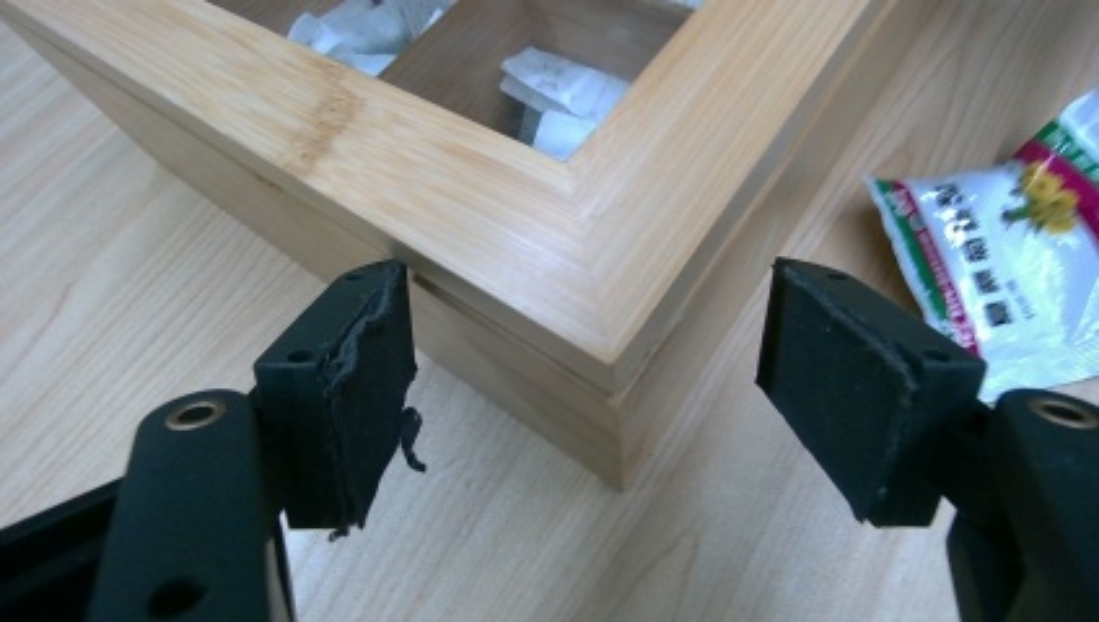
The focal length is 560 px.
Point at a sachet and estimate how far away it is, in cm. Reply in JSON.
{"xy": [999, 247], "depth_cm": 15.4}
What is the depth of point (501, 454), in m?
0.158
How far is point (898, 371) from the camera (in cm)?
7.2
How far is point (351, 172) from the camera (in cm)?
10.1
